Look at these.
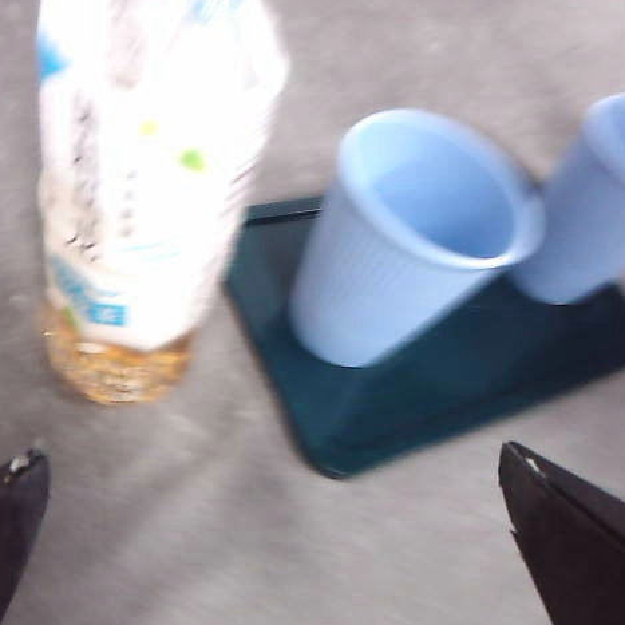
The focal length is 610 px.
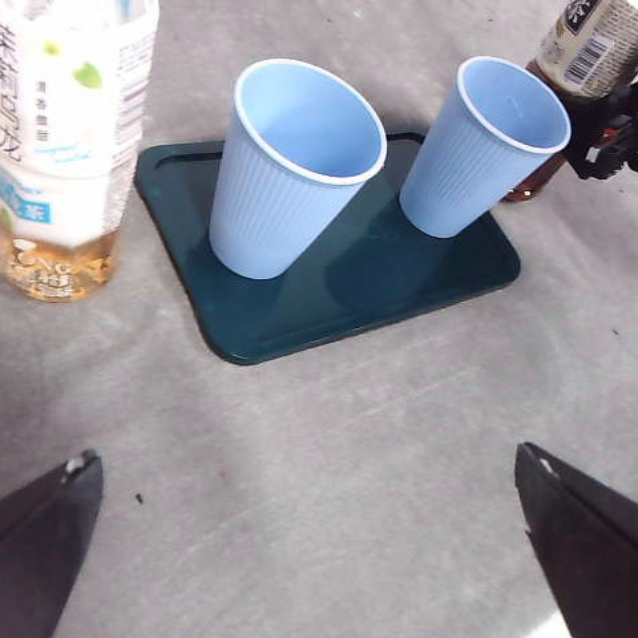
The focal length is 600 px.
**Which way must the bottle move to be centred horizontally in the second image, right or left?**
right

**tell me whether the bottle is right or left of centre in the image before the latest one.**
left

